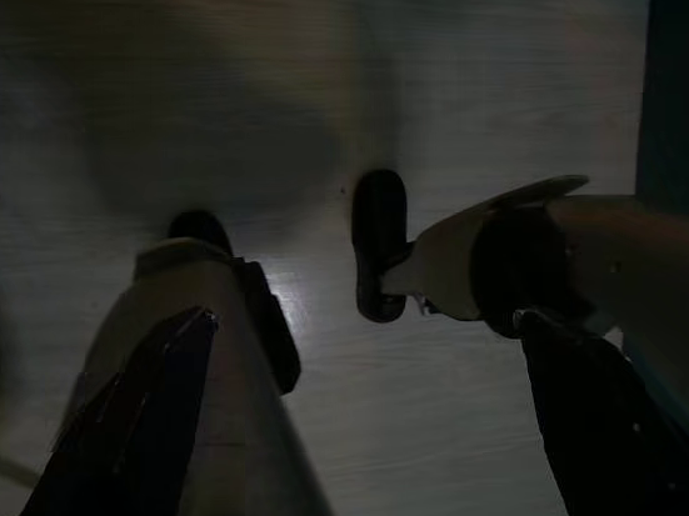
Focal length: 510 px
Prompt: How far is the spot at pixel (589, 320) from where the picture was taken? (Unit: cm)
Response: About 27.5 cm.

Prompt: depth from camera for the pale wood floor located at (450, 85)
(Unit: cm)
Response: About 63.3 cm.

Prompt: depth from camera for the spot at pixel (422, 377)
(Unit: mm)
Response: About 703 mm.

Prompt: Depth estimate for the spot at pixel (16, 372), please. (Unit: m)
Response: About 0.557 m.

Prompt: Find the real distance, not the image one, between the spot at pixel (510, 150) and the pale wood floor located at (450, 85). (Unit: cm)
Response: About 11.9 cm.

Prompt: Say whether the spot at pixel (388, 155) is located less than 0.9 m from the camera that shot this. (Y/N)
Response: Y.

